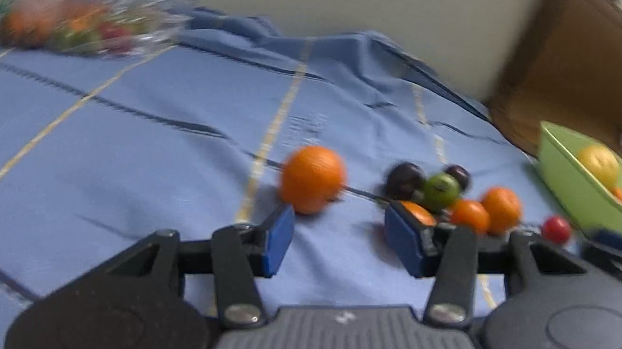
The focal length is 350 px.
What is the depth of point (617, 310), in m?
0.047
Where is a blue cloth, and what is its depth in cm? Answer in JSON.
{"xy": [161, 151], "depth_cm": 20.8}
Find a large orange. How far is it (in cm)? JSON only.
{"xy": [314, 176], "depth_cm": 19.2}
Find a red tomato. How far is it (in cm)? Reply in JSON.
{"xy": [557, 231], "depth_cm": 23.9}
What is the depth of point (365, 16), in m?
0.457
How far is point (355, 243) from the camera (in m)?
0.199
